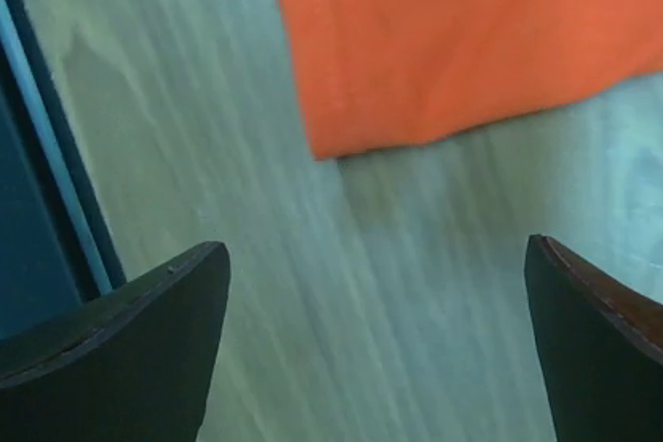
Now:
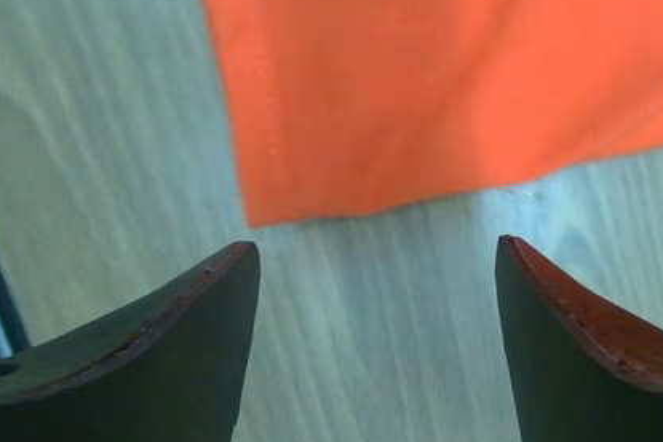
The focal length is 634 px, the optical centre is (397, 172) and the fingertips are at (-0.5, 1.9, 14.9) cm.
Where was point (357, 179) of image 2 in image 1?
[415, 108]
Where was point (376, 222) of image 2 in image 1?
[439, 149]
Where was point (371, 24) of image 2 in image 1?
out of view
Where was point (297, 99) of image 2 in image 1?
[353, 34]
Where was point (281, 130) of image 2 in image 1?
[339, 67]
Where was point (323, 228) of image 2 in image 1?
[386, 160]
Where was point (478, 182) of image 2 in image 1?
[536, 103]
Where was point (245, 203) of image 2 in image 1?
[309, 140]
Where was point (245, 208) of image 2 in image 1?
[309, 145]
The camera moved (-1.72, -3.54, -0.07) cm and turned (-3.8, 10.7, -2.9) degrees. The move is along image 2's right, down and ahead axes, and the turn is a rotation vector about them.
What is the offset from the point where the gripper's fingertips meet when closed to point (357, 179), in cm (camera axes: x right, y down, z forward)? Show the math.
Same point in image 1: (415, 108)
Lens distortion: small
With the camera's turn undone = (415, 108) rotated by (3.8, -10.7, 2.9) degrees = (300, 62)
Shift in y = 62 - 179 = -117 px
Pixels from centre = 62 - 172 = -110 px
Depth = (focal length × move down - pixels from centre × move ahead) / shift = (634 × (-3.54) - (-110) × (-0.07)) / (-117) = (-2244.36 - 7.7) / (-117) = -2252.06 / (-117) = 19.2 cm
Right of the camera = (x - centre x) × depth / focal length = (357 - 397) × 19.2 / 634 = -1.2 cm
Down from the camera = (y - centre y) × depth / focal length = (179 - 172) × 19.2 / 634 = 0.2 cm
From the fingertips = (right, down, depth) - fingertips = (-1.2, 0.2, 19.2) - (-0.5, 1.9, 14.9) = (-0.7, -1.7, 4.3) cm
Between the fingers? no
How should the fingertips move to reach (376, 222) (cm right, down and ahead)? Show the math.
Same point in image 1: (439, 149)
Lens distortion: small
With the camera's turn undone = (439, 149) rotated by (3.8, -10.7, 2.9) degrees = (322, 106)
Shift in y = 106 - 222 = -116 px
Pixels from centre = 106 - 172 = -66 px
Depth = (focal length × move down - pixels from centre × move ahead) / shift = (634 × (-3.54) - (-66) × (-0.07)) / (-116) = (-2244.36 - 4.62) / (-116) = -2248.98 / (-116) = 19.4 cm
Right of the camera = (x - centre x) × depth / focal length = (376 - 397) × 19.4 / 634 = -0.6 cm
Down from the camera = (y - centre y) × depth / focal length = (222 - 172) × 19.4 / 634 = 1.5 cm
From the fingertips = (right, down, depth) - fingertips = (-0.6, 1.5, 19.4) - (-0.5, 1.9, 14.9) = (-0.1, -0.4, 4.5) cm
Between the fingers? no
